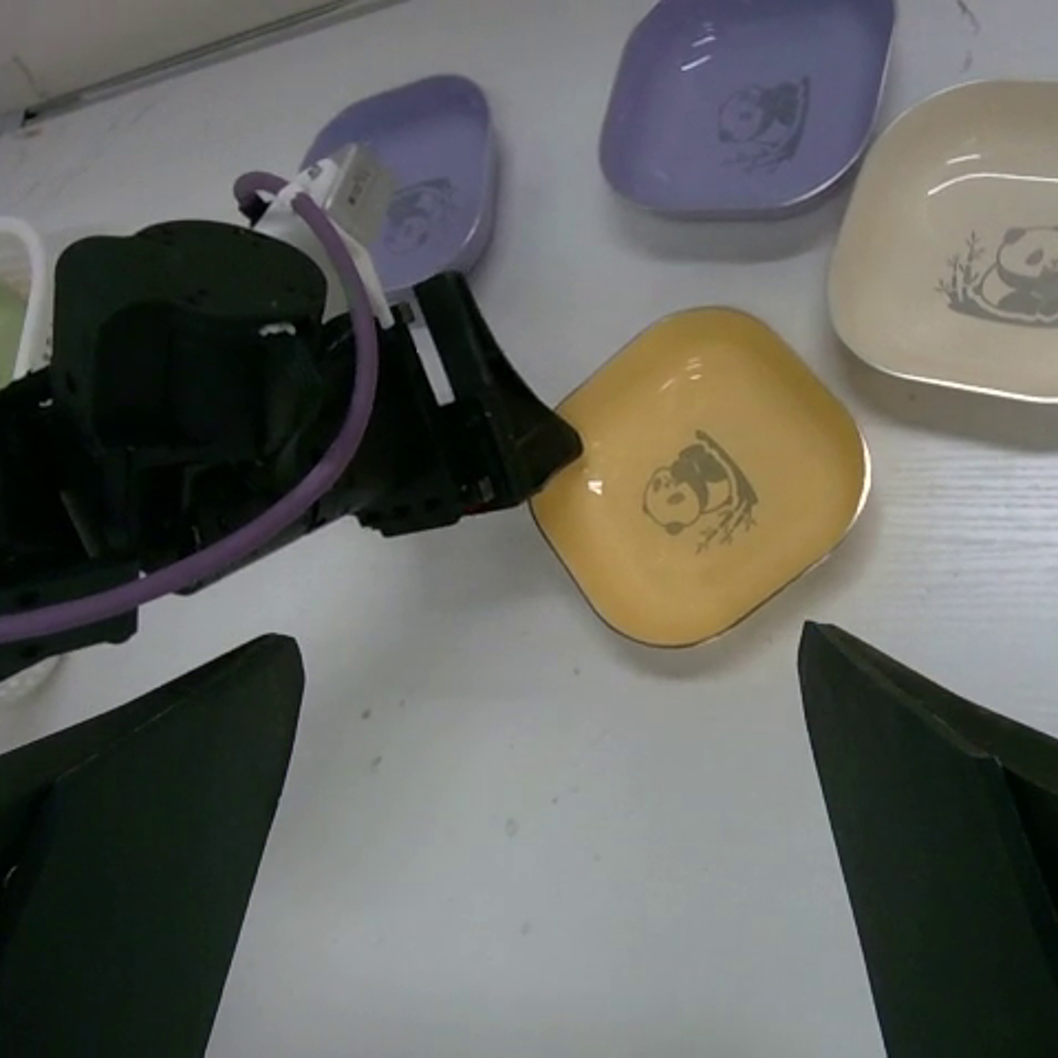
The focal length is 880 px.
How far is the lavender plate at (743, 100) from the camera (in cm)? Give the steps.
Real span ≈ 13.7 cm
Edges: (609, 109), (876, 109)
Span in pixels = 876 − 609 = 267 px
Depth = focal length × real span / span in pixels = 880 × 13.7 / 267 = 45.2 cm
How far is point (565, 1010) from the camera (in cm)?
39.2
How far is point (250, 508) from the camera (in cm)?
28.4
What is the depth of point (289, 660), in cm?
14.4
